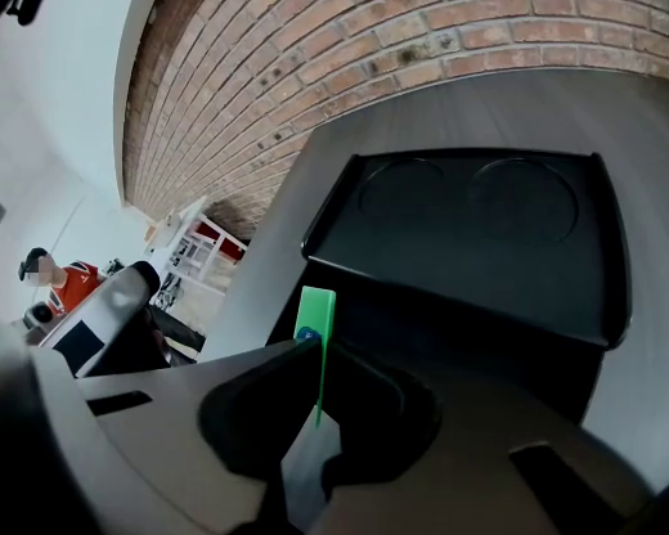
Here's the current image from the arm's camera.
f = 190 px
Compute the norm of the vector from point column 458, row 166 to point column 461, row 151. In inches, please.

about 0.6 in

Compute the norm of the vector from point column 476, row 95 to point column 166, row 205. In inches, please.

about 102.8 in

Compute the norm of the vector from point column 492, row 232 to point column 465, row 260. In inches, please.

about 1.1 in

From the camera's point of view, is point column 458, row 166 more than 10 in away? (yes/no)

no

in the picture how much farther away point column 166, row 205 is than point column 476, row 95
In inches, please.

about 56.2 in

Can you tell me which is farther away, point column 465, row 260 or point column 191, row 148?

point column 191, row 148

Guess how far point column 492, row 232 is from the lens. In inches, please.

about 4.4 in

